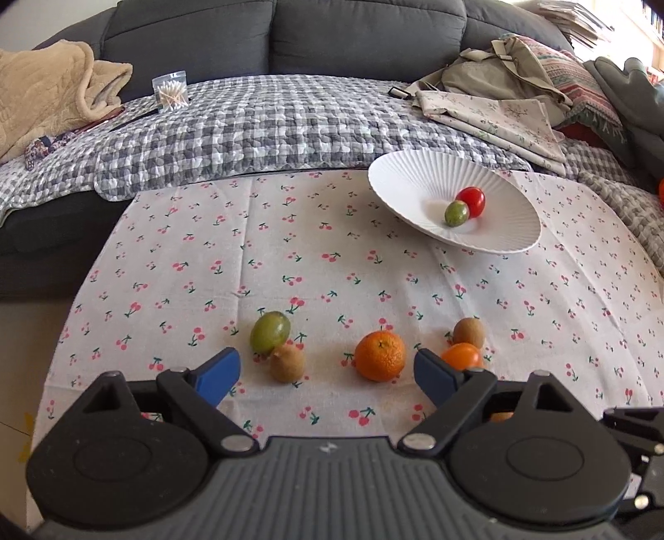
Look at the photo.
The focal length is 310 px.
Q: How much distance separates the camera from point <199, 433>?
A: Roughly 2.5 in
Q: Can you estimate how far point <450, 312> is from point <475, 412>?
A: Roughly 7.8 in
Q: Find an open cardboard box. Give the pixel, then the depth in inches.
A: Not in this picture
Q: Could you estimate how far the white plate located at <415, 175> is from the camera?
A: Roughly 14.9 in
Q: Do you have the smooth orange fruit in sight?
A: Yes
